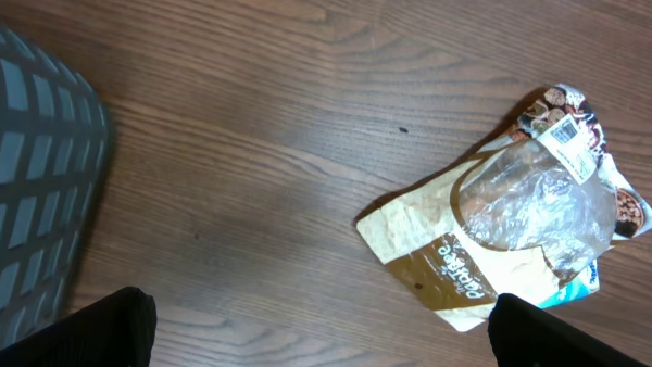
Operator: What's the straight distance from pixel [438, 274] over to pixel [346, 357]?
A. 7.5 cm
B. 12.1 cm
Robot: B
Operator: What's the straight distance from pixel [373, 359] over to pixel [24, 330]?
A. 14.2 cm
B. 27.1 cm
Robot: B
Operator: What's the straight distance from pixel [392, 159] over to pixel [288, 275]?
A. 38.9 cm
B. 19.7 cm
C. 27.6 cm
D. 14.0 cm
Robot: D
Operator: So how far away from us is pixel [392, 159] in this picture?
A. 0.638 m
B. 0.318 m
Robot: B
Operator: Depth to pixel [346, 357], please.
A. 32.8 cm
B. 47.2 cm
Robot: A
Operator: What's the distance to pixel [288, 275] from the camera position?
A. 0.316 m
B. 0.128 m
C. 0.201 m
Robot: A
